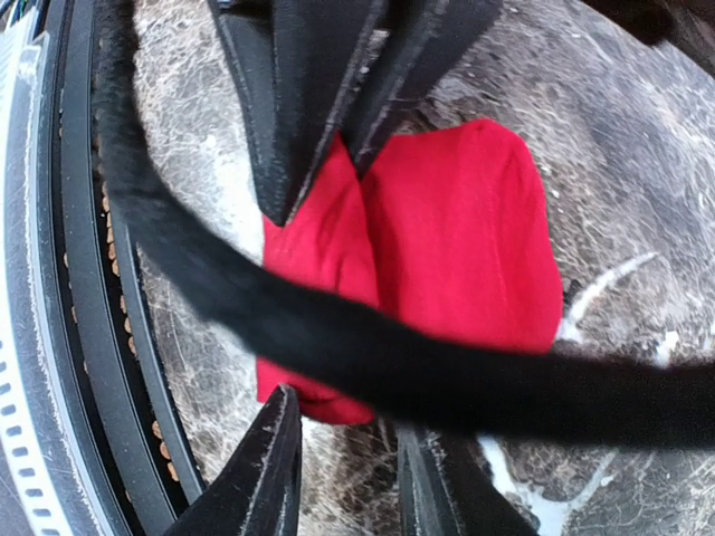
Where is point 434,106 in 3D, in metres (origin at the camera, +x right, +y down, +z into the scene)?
(0.031, -0.057, 0.124)

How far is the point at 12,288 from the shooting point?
0.453ft

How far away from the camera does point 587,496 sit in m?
0.098

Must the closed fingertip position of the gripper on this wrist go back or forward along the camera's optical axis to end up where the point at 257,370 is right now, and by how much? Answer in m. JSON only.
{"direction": "forward", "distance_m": 0.027}

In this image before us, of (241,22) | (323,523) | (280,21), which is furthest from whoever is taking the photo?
(323,523)

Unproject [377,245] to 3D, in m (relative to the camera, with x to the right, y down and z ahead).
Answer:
(0.009, -0.007, 0.111)

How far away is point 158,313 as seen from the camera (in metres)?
0.128

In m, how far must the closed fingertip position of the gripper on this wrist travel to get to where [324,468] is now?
0.048

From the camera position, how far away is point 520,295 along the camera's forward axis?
10.4 centimetres

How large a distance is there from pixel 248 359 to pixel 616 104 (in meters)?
0.166

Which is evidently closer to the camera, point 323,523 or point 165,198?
point 323,523

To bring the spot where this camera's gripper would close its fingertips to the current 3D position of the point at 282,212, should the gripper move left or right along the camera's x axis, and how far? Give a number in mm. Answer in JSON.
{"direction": "left", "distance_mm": 18}

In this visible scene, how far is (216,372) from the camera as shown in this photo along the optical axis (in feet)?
0.399

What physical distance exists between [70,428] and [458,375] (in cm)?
15.6

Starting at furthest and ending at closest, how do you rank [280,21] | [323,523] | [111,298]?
[111,298] → [323,523] → [280,21]

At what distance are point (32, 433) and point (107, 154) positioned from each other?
0.136 m

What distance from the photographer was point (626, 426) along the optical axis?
0.099 m

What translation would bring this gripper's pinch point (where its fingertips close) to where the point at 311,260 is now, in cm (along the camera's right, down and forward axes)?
(-1.0, -3.2, 1.2)

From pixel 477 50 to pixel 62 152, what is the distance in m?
0.195

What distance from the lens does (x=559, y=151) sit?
0.378ft

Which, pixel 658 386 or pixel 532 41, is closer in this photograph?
pixel 658 386

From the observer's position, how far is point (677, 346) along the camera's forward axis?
9.9 cm

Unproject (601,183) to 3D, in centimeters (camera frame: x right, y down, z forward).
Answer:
(8.9, -3.0, 11.1)

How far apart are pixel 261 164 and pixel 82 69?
0.158 meters

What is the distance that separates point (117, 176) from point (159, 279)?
52 millimetres

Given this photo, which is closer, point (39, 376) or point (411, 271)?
point (411, 271)

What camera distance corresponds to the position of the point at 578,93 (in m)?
0.117
